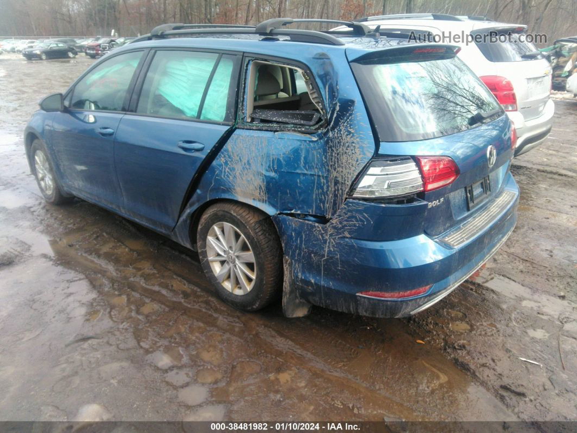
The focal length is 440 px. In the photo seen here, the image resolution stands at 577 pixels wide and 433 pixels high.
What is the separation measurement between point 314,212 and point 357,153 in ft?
1.34

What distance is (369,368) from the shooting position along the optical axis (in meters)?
2.59

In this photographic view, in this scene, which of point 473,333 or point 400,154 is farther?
point 473,333

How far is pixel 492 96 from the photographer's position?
323 cm

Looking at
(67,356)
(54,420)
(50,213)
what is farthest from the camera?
(50,213)

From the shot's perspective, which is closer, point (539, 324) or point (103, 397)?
point (103, 397)

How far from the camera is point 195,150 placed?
2998 mm

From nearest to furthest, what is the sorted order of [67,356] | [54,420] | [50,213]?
[54,420]
[67,356]
[50,213]

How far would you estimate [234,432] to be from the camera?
86.6 inches

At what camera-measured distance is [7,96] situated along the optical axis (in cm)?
1338

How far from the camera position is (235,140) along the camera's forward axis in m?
2.79

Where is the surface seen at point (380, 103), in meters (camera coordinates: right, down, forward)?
(0.50, -0.61, 2.37)

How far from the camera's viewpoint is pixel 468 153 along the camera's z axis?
254cm

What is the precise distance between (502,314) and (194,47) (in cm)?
290

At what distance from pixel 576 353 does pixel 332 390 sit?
153 centimetres

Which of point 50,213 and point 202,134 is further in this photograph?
point 50,213

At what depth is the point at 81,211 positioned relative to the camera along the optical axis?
192 inches

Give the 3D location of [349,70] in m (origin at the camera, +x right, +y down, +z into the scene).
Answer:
(0.33, -0.80, 2.41)

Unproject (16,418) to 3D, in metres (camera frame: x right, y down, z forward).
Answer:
(-1.38, 1.03, 2.25)

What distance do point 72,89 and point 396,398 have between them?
398cm

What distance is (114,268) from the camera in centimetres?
369

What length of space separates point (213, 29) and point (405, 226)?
2.27 m

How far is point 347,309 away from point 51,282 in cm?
238
